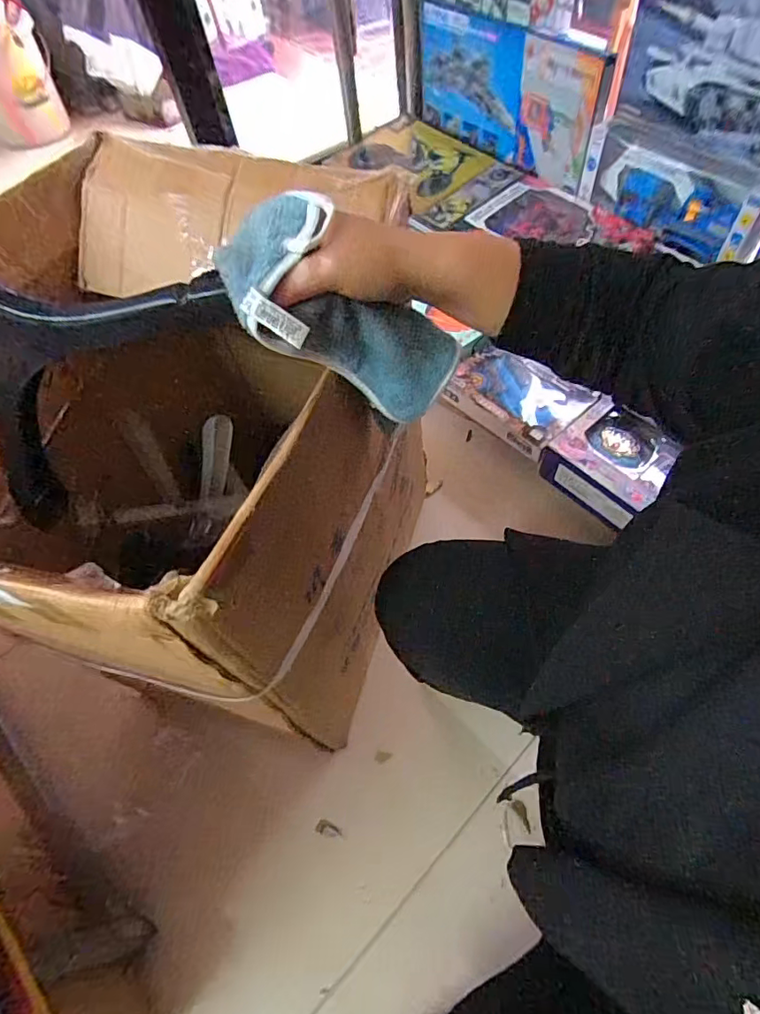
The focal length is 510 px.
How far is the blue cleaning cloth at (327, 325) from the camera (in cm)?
38.8
